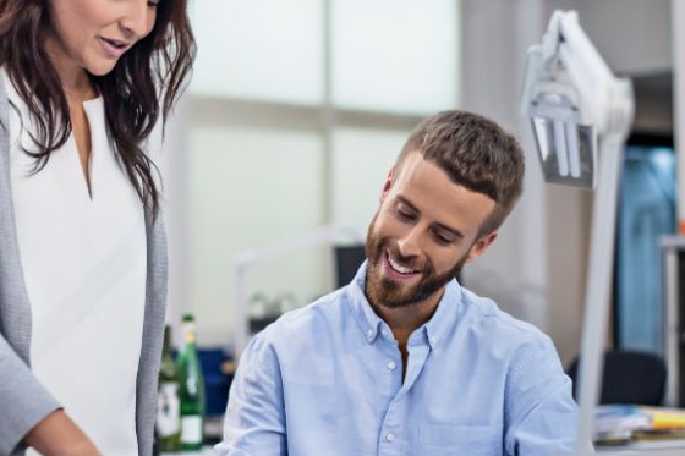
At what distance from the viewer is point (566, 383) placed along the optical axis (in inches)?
80.5

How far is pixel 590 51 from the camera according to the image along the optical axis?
1.38 metres

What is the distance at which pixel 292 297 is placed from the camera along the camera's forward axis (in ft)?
22.4

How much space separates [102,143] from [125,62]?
0.11 m

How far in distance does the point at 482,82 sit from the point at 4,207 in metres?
6.09

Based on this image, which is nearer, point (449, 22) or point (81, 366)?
point (81, 366)

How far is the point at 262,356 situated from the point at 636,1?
6077 millimetres

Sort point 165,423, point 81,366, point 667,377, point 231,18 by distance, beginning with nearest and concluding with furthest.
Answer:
point 81,366 < point 165,423 < point 667,377 < point 231,18

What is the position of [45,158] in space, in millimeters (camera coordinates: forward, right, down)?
(1719, -320, -75)

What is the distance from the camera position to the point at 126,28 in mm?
1762

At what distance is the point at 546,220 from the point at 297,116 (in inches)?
57.3

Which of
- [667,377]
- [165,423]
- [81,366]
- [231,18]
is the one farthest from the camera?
[231,18]

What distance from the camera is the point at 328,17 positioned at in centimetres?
703

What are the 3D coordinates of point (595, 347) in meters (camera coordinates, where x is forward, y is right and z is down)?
(1.31, 0.21, 0.10)

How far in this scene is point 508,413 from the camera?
2015mm

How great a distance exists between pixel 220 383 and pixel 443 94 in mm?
2238

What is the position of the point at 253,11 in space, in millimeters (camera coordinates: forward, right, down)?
(6798, -377, -921)

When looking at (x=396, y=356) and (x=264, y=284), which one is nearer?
(x=396, y=356)

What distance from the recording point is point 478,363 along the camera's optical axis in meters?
2.00

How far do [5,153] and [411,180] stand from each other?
0.57 meters

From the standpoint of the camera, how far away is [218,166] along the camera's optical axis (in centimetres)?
667

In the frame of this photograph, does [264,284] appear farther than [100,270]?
Yes

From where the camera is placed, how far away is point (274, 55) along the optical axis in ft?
22.5
